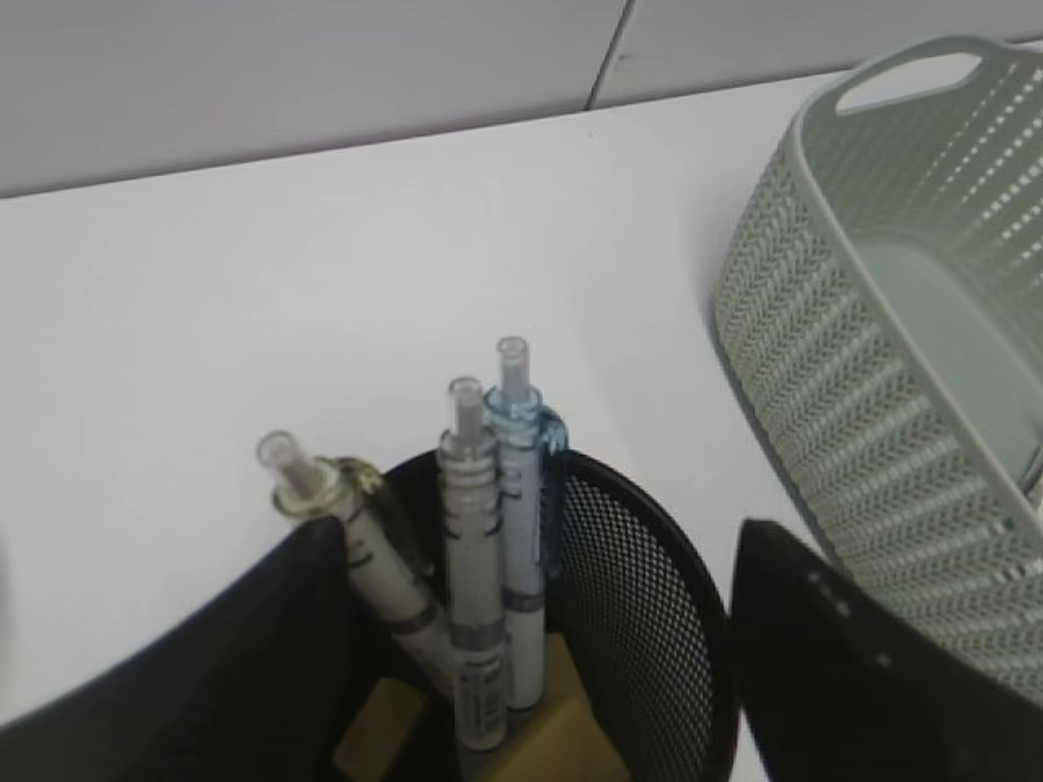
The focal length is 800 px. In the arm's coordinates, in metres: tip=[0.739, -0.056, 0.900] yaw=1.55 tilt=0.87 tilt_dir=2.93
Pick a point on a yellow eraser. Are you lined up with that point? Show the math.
Yellow eraser: at (385, 724)
Spot straight below the gripper: (485, 642)
Gap right in the image ≈ -0.015 m
Gap up in the image ≈ -0.012 m
Image right, in the arm's axes = (cos(yaw), sin(yaw)) = (cos(1.55), sin(1.55)) = (0.021, 1.000)
Image up, in the arm's axes = (-sin(yaw), cos(yaw)) = (-1.000, 0.021)
Move = gap right * image right + gap up * image up = -0.015 * (0.021, 1.000) + (-0.012) * (-1.000, 0.021) = (0.012, -0.015) m
New position = tip + move = (0.739, -0.056) + (0.012, -0.015) = (0.751, -0.071) m
Distance to move = sqrt(0.012^2 + (-0.015)^2) = 0.019 m
Lined up (within 0.02 m)? 0.019 < 0.02, so yes
